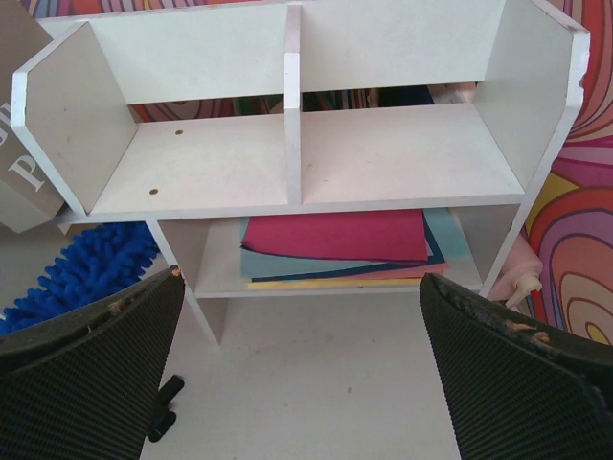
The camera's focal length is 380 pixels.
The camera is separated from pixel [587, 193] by 40.0 cm.
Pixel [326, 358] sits 48.2 cm from the camera.
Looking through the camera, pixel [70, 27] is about 32.8 cm away.
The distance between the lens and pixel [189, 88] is 38.2 cm.
